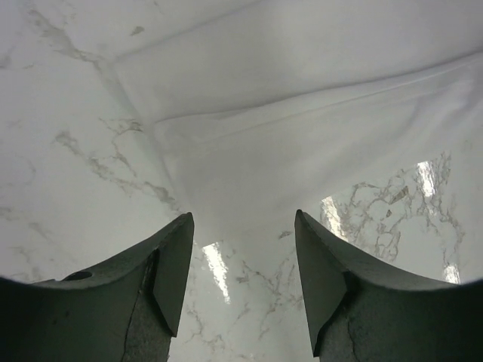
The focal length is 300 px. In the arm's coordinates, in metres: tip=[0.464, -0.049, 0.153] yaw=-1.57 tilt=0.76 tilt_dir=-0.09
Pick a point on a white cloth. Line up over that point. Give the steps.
White cloth: pixel (247, 162)
Where the gripper would land: (231, 184)
Gap right in the picture: about 0.015 m
Gap up in the picture: about 0.021 m
Picture right, in the arm's axes = (cos(yaw), sin(yaw)) = (cos(-1.57), sin(-1.57)) = (0.001, -1.000)
Picture up, in the arm's axes = (-sin(yaw), cos(yaw)) = (1.000, 0.001)
Move = gap right * picture right + gap up * picture up = 0.015 * (0.001, -1.000) + 0.021 * (1.000, 0.001) = (0.021, -0.015) m
Goal = tip + move = (0.464, -0.049) + (0.021, -0.015) = (0.485, -0.064) m
Distance to move = sqrt(0.021^2 + (-0.015)^2) = 0.026 m
Already lined up (within 0.02 m)? 0.026 >= 0.02, so no
